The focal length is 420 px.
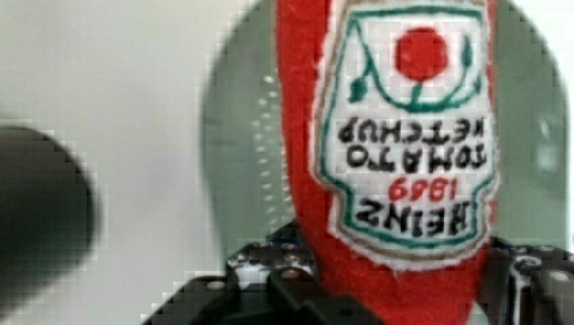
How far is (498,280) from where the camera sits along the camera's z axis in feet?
0.41

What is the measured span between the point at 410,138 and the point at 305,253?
46mm

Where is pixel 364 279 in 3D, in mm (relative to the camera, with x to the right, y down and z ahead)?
(20, 35, 120)

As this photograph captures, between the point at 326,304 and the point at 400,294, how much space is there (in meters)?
0.04

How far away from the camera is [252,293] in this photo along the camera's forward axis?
11.0 centimetres

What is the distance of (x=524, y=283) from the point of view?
0.11 m

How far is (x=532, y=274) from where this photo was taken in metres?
0.11

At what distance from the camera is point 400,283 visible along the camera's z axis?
0.12 m

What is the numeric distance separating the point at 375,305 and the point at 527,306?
0.04m

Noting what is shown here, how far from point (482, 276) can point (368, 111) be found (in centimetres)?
6.7

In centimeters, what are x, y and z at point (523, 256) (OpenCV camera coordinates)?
(6.8, 2.9, 12.4)

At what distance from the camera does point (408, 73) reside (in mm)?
105

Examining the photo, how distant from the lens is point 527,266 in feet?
0.39

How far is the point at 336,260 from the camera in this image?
121mm

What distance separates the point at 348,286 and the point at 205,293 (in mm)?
43

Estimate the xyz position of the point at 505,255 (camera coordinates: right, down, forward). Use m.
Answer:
(0.064, 0.029, 0.127)

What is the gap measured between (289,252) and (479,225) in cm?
5.5

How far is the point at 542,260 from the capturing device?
0.12 m
